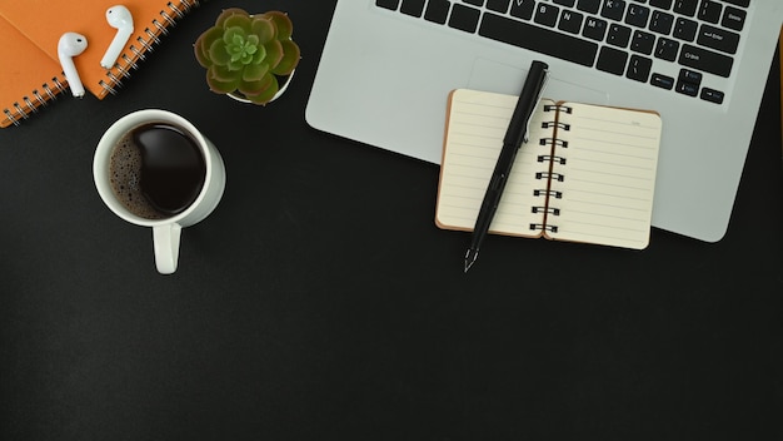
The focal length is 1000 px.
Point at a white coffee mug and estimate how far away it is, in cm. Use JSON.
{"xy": [173, 222], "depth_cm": 71.3}
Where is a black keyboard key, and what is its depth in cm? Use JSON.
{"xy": [538, 39], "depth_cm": 77.4}
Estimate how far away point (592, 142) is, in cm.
77.3
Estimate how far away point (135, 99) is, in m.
0.790
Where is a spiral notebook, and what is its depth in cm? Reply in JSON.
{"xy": [553, 169], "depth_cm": 77.1}
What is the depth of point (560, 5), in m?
0.772
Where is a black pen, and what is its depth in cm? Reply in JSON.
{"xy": [508, 154], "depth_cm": 75.5}
